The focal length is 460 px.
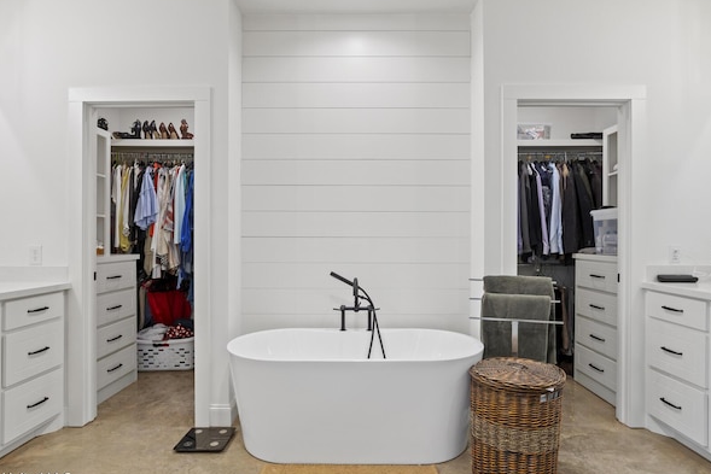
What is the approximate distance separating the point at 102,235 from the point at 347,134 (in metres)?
1.94

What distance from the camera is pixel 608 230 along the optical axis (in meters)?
3.36

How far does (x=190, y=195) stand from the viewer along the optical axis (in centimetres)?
378

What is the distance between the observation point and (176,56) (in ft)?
9.30

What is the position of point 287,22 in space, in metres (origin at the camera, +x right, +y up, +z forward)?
(-0.45, 1.44, 3.08)

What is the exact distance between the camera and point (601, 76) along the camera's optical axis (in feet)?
9.32

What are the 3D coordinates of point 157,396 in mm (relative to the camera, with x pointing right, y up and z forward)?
(-1435, -1155, 3271)

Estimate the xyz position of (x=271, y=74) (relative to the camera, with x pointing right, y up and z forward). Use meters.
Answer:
(-0.57, 1.10, 3.08)

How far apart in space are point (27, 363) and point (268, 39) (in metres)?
2.43

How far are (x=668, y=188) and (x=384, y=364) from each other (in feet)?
6.85

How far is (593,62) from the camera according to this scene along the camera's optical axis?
2.84 metres

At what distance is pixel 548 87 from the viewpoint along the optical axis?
282 cm

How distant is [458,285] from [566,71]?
150cm

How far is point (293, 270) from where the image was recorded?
3.08 meters

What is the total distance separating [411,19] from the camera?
3.09m

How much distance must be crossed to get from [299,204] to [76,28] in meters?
1.75

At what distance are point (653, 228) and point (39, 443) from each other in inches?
151

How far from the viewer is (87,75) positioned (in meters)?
2.84
